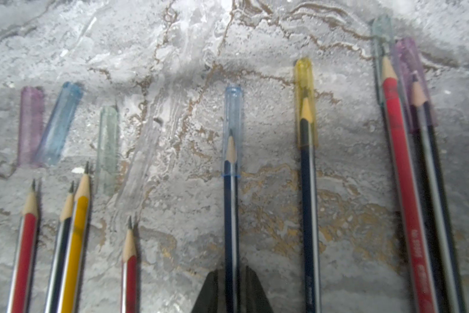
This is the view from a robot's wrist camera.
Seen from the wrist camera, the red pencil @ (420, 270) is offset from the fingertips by 8.3 centimeters right.
